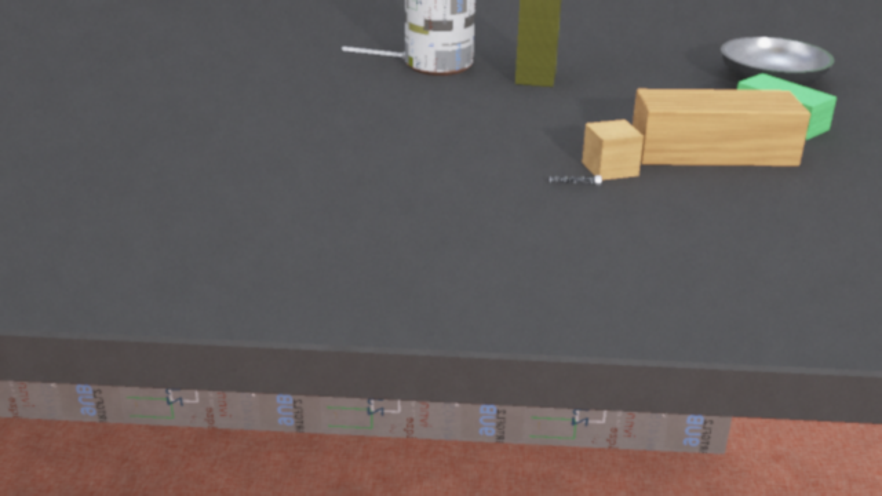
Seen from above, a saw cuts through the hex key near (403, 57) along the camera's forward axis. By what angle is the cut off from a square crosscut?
16°
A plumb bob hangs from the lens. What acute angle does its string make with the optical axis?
60°
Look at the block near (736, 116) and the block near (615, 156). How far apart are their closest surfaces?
1 centimeter
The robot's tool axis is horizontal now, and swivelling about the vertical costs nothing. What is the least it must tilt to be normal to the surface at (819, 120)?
0°
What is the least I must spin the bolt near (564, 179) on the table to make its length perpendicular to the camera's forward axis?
0°
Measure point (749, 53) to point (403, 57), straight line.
27 centimeters
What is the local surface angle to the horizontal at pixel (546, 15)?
90°
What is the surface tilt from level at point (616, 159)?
90°
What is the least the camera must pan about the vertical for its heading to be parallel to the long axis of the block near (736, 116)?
88°
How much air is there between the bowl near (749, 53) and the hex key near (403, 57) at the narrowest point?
24 centimeters
